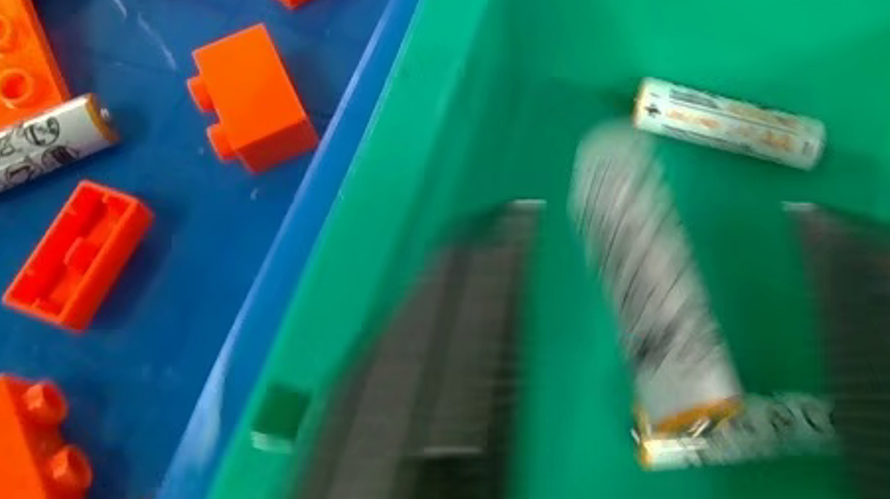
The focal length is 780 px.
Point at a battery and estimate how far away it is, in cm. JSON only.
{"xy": [671, 111], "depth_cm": 19.3}
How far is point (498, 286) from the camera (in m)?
0.07
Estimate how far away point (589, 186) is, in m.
0.19
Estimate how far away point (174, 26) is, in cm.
21.7
